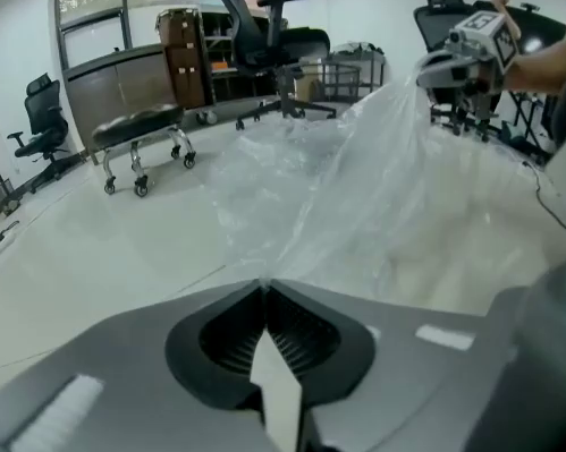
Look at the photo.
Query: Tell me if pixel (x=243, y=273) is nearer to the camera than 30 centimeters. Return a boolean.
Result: true
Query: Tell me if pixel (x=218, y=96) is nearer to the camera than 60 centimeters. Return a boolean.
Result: false
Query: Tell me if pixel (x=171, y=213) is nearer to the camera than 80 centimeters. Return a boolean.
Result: true
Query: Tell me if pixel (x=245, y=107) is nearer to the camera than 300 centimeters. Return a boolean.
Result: true
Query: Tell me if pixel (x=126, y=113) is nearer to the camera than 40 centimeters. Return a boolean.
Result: false
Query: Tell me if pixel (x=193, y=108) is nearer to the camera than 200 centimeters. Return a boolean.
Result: true
